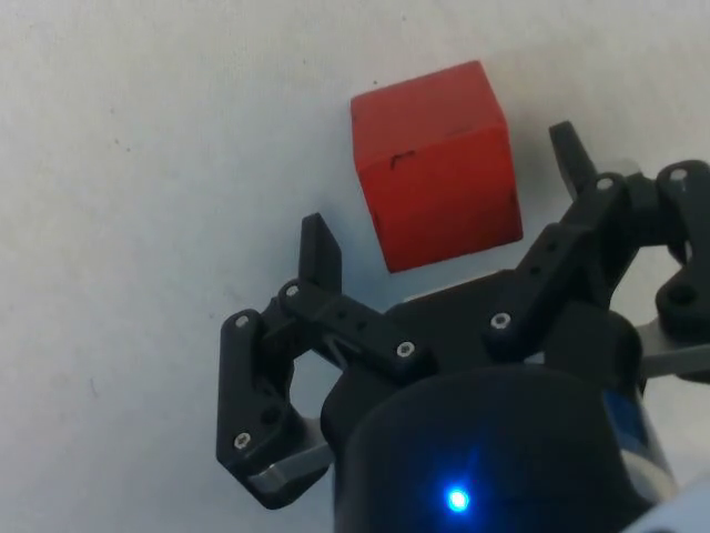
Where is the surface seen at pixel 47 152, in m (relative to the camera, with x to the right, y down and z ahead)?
(-0.123, -0.050, 0.270)

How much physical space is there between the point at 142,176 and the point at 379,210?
10.7 cm

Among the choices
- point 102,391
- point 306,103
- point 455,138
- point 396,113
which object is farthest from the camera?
point 102,391

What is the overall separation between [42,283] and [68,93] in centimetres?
9.8

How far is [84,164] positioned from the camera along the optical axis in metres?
0.27

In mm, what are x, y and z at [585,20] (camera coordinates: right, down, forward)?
(85, -96, 253)

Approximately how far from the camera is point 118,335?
33.6 centimetres

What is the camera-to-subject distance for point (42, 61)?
247mm

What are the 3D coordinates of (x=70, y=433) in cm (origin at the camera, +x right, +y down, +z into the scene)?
(-16.0, 8.6, 37.9)

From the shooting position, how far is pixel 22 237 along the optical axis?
0.29 meters

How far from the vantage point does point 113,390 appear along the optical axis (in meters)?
0.36

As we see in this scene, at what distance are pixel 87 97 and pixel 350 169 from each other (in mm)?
105

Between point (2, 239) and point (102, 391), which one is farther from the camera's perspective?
point (102, 391)

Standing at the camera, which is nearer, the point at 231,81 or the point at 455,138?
the point at 455,138

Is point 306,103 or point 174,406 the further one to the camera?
point 174,406

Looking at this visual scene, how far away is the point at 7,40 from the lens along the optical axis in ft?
0.79

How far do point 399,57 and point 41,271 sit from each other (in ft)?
0.61

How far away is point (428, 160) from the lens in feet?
0.74

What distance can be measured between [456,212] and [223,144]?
10.0 cm

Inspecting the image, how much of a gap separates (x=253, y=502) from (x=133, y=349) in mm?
148

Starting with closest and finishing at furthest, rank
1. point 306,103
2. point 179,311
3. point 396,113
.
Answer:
point 396,113 < point 306,103 < point 179,311

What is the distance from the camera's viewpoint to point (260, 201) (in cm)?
29.1

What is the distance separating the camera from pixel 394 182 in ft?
0.75
